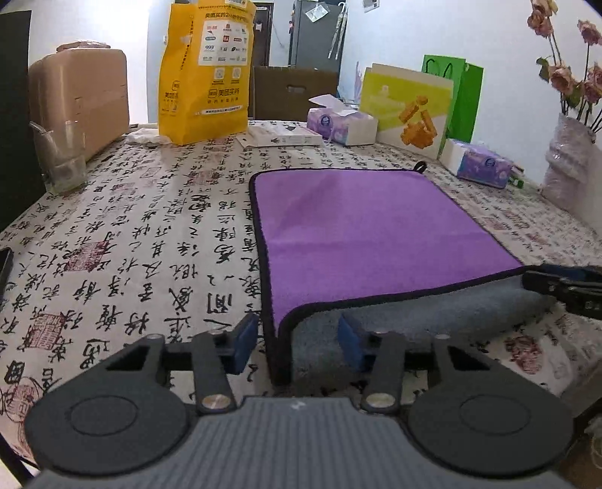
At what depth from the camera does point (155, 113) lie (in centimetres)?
248.6

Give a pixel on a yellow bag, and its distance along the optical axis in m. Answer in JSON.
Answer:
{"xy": [207, 72], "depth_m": 0.420}

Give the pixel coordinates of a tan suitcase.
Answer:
(79,98)

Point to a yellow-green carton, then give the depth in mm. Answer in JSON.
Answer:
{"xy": [408, 109], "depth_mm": 546}

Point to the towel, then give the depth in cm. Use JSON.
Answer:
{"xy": [369, 233], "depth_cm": 27.3}

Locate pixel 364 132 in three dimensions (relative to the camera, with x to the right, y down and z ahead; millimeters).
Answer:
(140, -255, 560)

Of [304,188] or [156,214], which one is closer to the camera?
[156,214]

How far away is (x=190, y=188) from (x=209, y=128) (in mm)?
246

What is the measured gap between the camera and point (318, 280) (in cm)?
21.2

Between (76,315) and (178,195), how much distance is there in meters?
0.200

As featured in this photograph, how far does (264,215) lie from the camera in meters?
0.284

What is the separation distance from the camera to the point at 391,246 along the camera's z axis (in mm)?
258

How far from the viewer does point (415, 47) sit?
1247mm

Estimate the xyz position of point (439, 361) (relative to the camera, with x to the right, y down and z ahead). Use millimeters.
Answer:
(43, 34, 74)

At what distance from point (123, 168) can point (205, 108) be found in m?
0.195

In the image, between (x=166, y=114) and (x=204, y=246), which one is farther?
(x=166, y=114)

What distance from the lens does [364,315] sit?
173 millimetres

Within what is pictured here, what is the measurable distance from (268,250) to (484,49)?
125.4 centimetres

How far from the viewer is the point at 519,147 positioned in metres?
0.717

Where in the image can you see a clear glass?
[62, 158]

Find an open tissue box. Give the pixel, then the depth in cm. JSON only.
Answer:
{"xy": [342, 124], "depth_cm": 53.0}

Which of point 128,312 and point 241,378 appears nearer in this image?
point 241,378

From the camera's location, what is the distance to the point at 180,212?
0.935 ft
